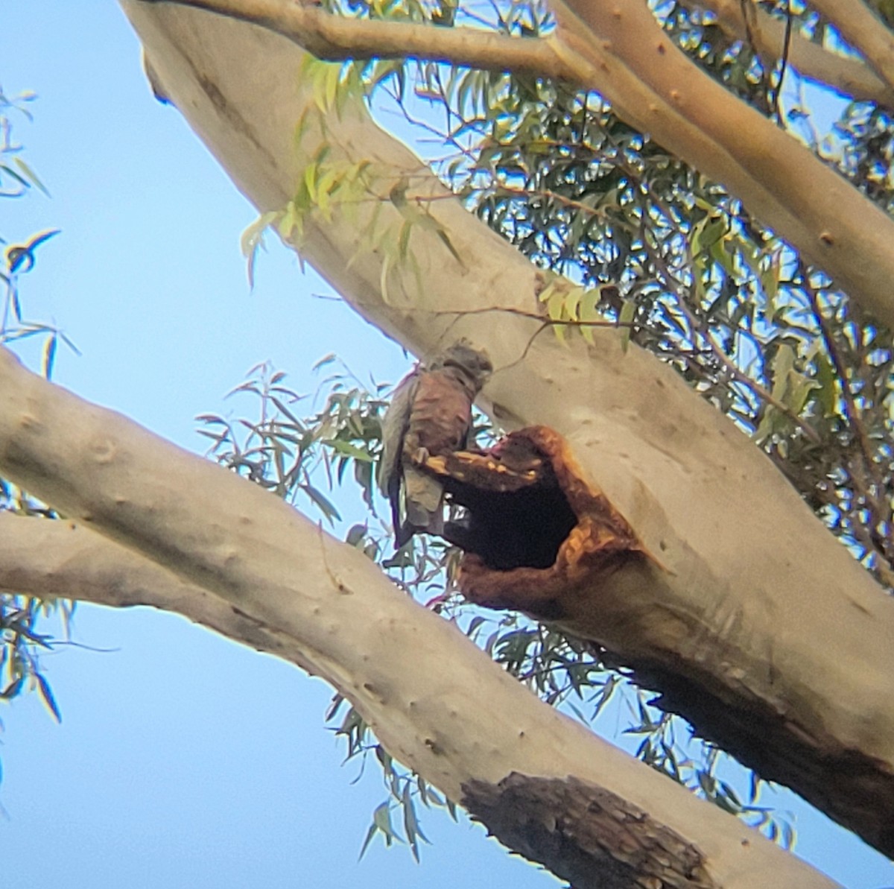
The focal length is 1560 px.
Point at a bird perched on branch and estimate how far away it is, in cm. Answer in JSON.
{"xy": [428, 433], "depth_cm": 242.7}
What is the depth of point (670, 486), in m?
2.472
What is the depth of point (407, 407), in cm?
248.2
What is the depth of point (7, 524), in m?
2.875
